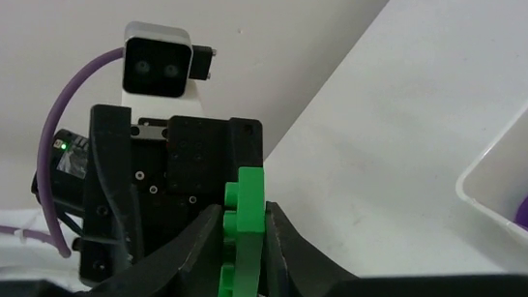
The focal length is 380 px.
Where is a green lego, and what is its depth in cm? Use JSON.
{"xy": [246, 222], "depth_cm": 13.3}
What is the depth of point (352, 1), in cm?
72.8
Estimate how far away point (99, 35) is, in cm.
62.5
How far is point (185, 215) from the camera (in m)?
0.238
